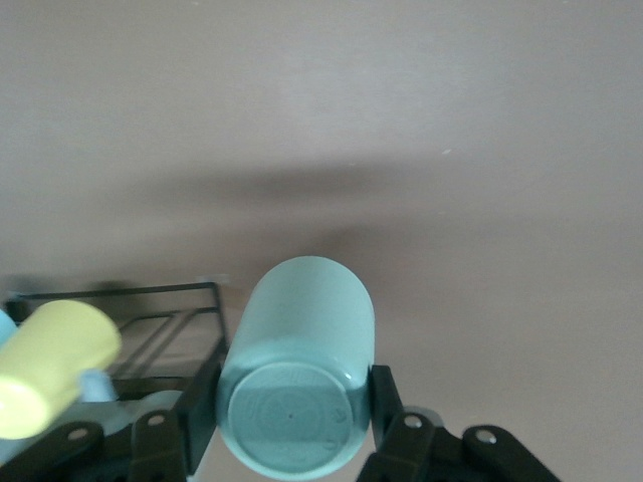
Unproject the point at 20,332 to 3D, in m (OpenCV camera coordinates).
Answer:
(-0.236, 0.070, 0.300)

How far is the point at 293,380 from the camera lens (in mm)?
134

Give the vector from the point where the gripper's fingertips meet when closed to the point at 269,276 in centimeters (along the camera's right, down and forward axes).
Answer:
(-1.7, -4.2, 3.6)

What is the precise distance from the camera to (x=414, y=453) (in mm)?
98

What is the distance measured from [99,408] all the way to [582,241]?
469 millimetres

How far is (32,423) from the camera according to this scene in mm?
268

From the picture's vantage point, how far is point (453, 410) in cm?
43.3

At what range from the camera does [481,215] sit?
372 mm

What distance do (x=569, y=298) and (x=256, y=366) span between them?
37.6 centimetres

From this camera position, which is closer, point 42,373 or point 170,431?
point 170,431

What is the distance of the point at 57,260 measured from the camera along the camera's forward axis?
40.1cm

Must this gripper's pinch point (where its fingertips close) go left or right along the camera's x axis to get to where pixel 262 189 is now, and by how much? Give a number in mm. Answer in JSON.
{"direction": "left", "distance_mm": 48}

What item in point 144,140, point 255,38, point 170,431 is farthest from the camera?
point 144,140

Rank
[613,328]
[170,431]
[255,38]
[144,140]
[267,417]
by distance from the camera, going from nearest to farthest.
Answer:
[170,431] → [267,417] → [255,38] → [144,140] → [613,328]

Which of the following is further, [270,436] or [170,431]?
[270,436]

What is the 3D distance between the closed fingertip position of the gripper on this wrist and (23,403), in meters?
0.224

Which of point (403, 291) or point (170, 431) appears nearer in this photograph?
point (170, 431)

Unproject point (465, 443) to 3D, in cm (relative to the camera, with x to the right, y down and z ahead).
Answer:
(3.8, 5.4, 10.4)

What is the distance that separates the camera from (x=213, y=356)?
37.6cm

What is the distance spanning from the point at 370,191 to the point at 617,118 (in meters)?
0.229

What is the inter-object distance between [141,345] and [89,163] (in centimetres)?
19.8

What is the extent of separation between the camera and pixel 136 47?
0.343 m

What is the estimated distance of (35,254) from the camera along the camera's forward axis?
1.313 feet

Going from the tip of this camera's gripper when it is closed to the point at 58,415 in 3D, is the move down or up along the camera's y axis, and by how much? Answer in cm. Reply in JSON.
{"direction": "down", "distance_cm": 6.8}

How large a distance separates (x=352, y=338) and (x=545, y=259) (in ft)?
1.020

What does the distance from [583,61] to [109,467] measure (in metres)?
0.423

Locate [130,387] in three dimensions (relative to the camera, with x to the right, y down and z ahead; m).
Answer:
(-0.216, 0.161, 0.430)
